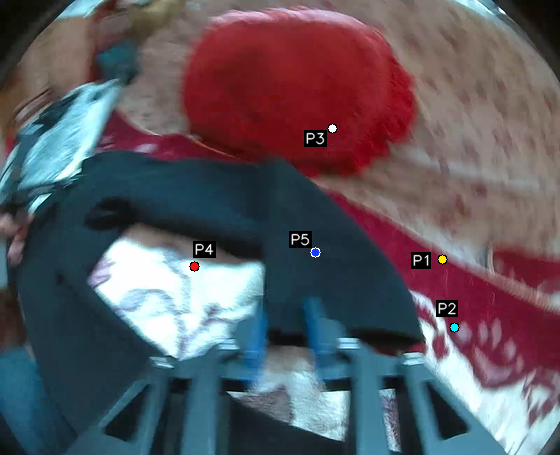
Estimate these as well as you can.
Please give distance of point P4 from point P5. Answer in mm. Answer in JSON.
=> {"answer_mm": 92}
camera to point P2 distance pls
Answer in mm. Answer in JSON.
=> {"answer_mm": 127}
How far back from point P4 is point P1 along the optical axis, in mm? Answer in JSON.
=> {"answer_mm": 31}
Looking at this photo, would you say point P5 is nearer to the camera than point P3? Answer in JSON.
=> {"answer": true}
